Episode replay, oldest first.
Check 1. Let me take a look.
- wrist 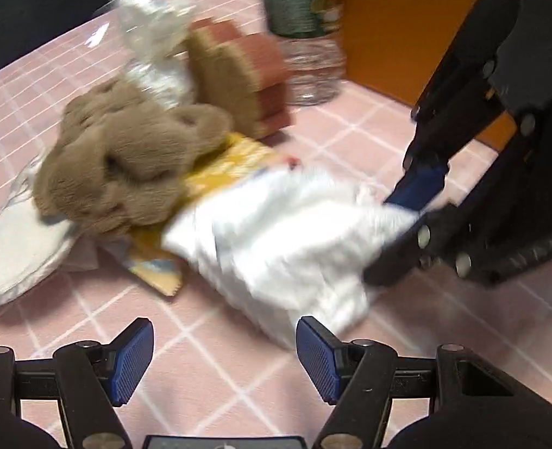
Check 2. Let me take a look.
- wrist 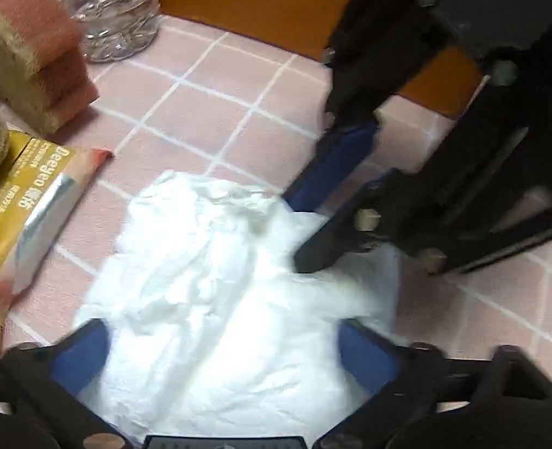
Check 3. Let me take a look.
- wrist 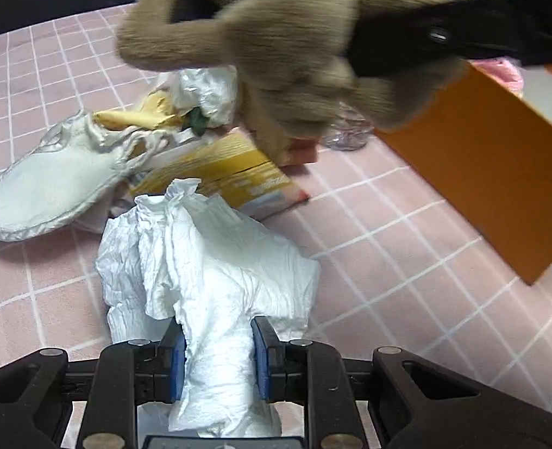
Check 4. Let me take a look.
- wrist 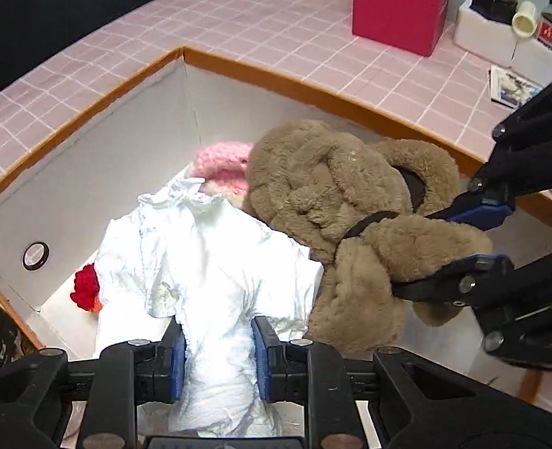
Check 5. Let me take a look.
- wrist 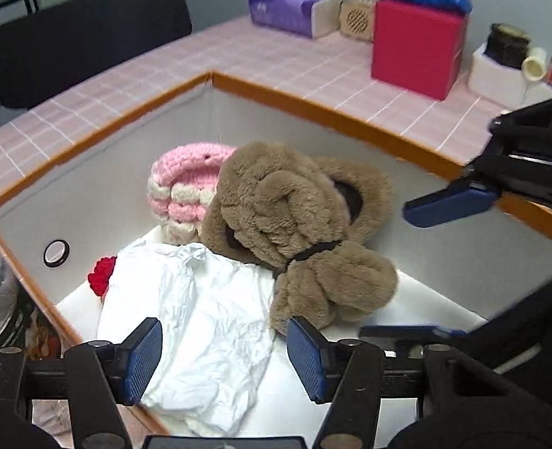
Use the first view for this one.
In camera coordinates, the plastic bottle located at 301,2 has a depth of 25.0 cm.
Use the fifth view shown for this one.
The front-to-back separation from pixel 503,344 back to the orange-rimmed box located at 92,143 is 13.9 cm.
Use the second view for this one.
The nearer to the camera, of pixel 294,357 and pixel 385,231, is pixel 385,231.
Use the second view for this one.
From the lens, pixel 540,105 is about 7.1 cm away.
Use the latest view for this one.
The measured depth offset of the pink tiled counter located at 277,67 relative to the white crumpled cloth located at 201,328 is 34.0 cm.
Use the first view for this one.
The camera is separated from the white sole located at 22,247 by 21.5 cm.
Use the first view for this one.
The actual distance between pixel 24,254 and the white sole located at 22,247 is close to 0.8 cm.
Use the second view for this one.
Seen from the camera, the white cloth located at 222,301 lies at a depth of 13.8 cm.
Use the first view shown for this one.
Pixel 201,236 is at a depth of 16.5 cm.
